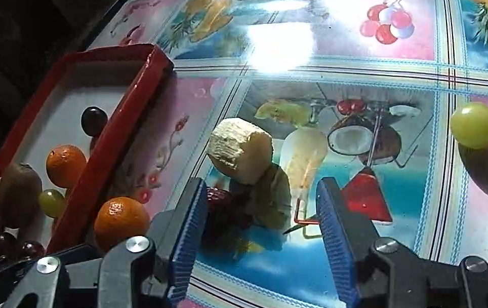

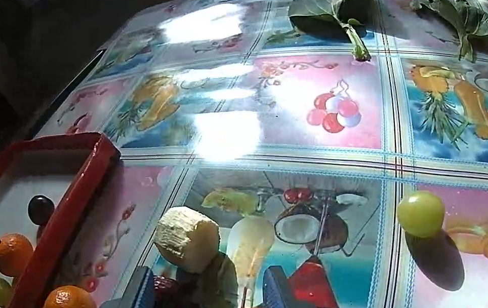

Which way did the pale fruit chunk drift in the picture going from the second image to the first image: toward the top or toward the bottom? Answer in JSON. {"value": "toward the top"}
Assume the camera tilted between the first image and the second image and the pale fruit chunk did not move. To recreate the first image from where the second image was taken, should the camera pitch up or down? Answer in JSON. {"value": "down"}
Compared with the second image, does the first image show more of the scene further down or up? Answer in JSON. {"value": "down"}
